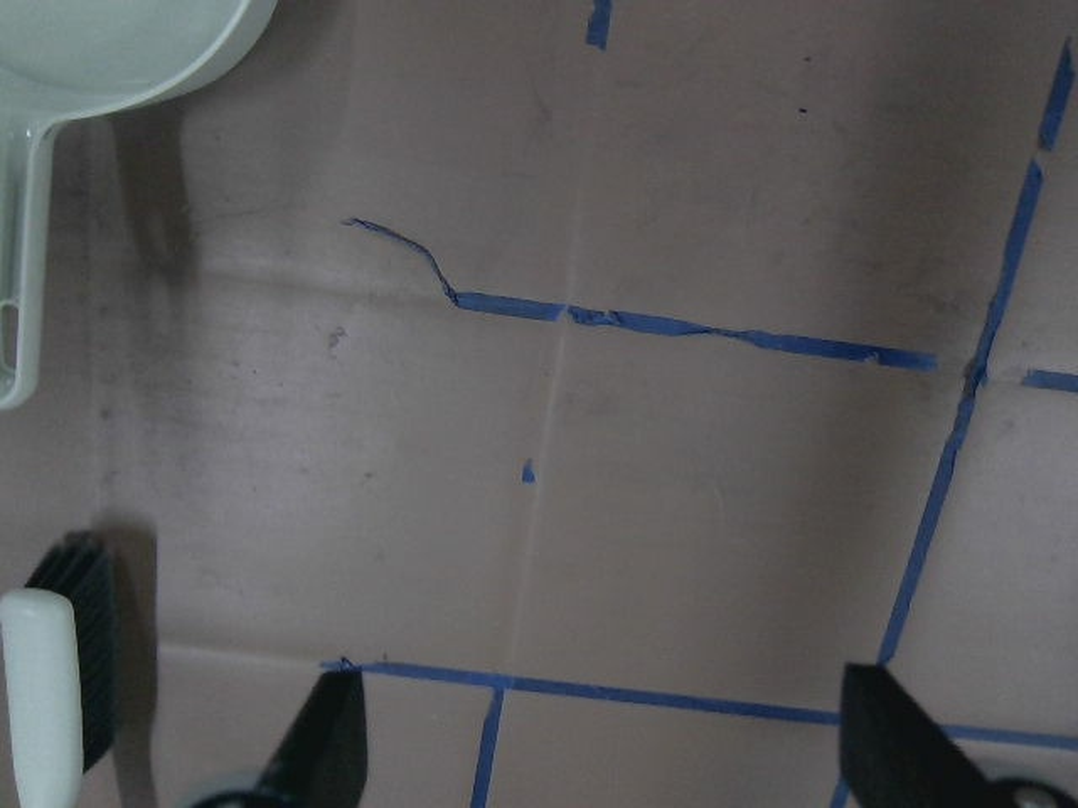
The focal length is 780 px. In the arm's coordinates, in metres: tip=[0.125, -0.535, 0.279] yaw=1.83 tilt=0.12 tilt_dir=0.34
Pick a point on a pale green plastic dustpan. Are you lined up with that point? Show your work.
Pale green plastic dustpan: at (76, 58)
Where the gripper would land: (559, 391)
Error right in the image ~ -0.234 m
Error up in the image ~ 0.178 m
Image right, in the arm's axes = (cos(yaw), sin(yaw)) = (cos(1.83), sin(1.83)) = (-0.256, 0.967)
Image up, in the arm's axes = (-sin(yaw), cos(yaw)) = (-0.967, -0.256)
Move = error right * image right + error up * image up = -0.234 * (-0.256, 0.967) + 0.178 * (-0.967, -0.256) = (-0.112, -0.272) m
New position = tip + move = (0.125, -0.535) + (-0.112, -0.272) = (0.013, -0.807) m
Distance to move = sqrt((-0.112)**2 + (-0.272)**2) = 0.294 m
Lined up (within 0.02 m)? 0.294 >= 0.02, so no
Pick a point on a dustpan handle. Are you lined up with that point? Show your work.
Dustpan handle: at (24, 143)
Where the gripper would land: (559, 391)
Error right in the image ~ -0.228 m
Error up in the image ~ 0.131 m
Image right, in the arm's axes = (cos(yaw), sin(yaw)) = (cos(1.83), sin(1.83)) = (-0.256, 0.967)
Image up, in the arm's axes = (-sin(yaw), cos(yaw)) = (-0.967, -0.256)
Move = error right * image right + error up * image up = -0.228 * (-0.256, 0.967) + 0.131 * (-0.967, -0.256) = (-0.068, -0.254) m
New position = tip + move = (0.125, -0.535) + (-0.068, -0.254) = (0.057, -0.789) m
Distance to move = sqrt((-0.068)**2 + (-0.254)**2) = 0.263 m
Lined up (within 0.02 m)? 0.263 >= 0.02, so no
